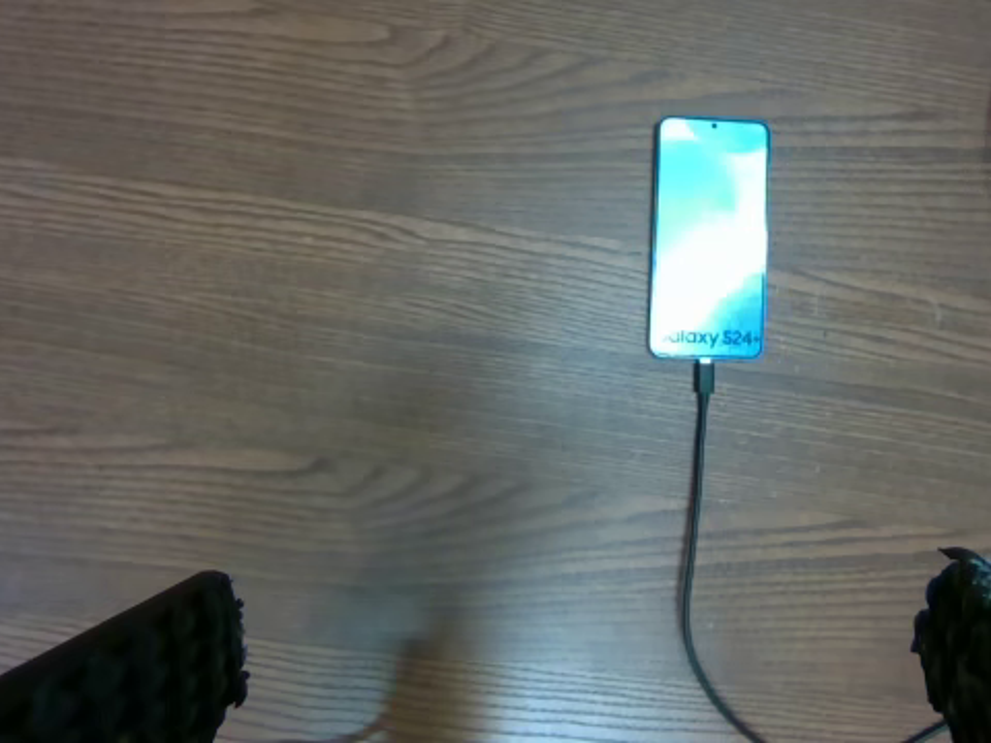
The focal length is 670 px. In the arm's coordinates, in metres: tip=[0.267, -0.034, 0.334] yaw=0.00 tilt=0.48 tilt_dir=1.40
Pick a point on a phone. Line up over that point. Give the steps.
Phone: at (711, 172)
Where the gripper would land: (514, 434)
Gap right in the picture ≈ 0.126 m
Gap up in the picture ≈ 0.173 m
Picture right, in the arm's axes = (cos(yaw), sin(yaw)) = (cos(0.00), sin(0.00)) = (1.000, 0.000)
Picture up, in the arm's axes = (-sin(yaw), cos(yaw)) = (0.000, 1.000)
Move = gap right × picture right + gap up × picture up = 0.126 × (1.000, 0.000) + 0.173 × (0.000, 1.000) = (0.126, 0.173) m
New position = tip + move = (0.267, -0.034) + (0.126, 0.173) = (0.393, 0.139) m
Length of the move = √(0.126² + 0.173²) = 0.214 m
Already lined up (within 0.02 m)? 0.214 ≥ 0.02, so no
